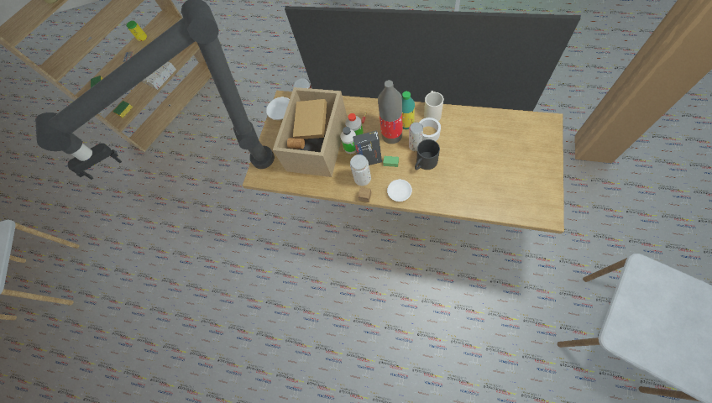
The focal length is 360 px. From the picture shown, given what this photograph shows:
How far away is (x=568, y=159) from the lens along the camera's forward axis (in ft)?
7.215

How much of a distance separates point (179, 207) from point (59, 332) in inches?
39.63

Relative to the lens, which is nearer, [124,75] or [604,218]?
[124,75]

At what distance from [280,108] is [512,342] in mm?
1647

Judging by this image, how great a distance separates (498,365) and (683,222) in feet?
4.295

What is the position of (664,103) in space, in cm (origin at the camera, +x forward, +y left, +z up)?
(165.5, -143.5, 45.5)

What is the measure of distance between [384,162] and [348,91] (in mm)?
871

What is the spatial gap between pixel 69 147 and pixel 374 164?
3.315 feet

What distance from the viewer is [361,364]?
6.193 ft

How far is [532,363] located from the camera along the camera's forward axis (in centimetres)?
178.8

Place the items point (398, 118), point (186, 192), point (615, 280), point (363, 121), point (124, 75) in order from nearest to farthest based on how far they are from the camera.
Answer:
point (124, 75) → point (398, 118) → point (363, 121) → point (615, 280) → point (186, 192)

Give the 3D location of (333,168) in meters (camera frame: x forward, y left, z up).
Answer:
(1.468, 0.092, 0.137)

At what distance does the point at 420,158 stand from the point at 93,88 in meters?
1.045

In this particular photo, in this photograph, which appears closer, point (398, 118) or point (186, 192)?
point (398, 118)

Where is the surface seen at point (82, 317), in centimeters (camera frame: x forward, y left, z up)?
(219.6, 168.6, -71.7)

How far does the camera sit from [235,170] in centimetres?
248.3

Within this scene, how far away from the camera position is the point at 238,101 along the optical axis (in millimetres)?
1192

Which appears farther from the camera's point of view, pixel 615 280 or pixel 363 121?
pixel 615 280

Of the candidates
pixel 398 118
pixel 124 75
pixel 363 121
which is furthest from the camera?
pixel 363 121

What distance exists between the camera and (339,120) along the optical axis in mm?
1455

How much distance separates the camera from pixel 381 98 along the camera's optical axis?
126.8 centimetres

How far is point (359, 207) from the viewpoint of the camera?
224.9cm

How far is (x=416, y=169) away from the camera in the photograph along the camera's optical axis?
1377 mm
